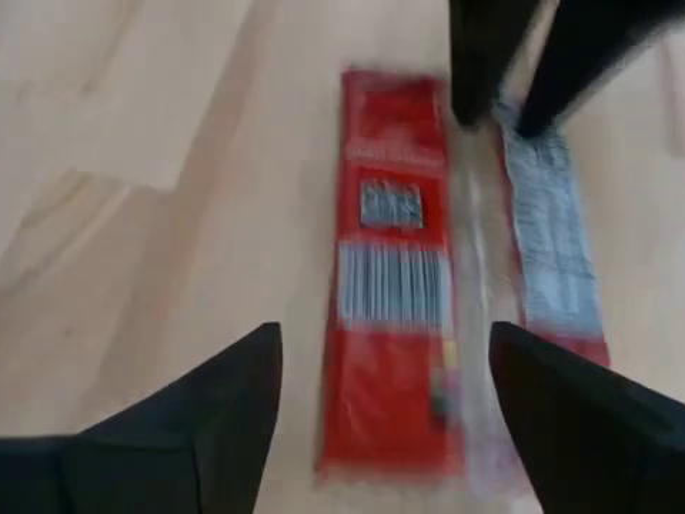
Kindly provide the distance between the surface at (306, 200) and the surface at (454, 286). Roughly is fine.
~7cm.

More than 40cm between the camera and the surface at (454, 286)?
No.

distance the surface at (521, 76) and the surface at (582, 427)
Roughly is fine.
~19cm.

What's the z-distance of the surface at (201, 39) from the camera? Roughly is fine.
~21cm.

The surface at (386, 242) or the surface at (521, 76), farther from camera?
The surface at (521, 76).

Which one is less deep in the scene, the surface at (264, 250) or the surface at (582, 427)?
The surface at (582, 427).

